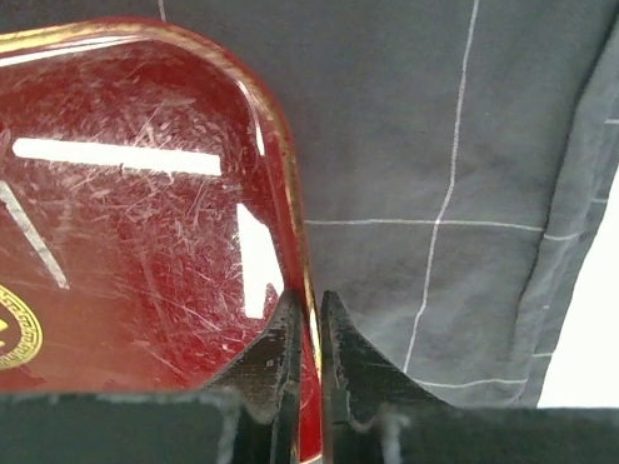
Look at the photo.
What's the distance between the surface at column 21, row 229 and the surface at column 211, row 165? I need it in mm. Best guess: 65 mm.
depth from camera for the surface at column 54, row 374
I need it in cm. That's 18.5 cm.
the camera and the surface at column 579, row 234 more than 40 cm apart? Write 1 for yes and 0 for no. 0
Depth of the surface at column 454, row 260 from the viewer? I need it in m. It's about 0.195 m away.
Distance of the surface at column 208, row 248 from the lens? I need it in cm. The depth is 16.1 cm.
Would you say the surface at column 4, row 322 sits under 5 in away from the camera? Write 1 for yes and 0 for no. 0
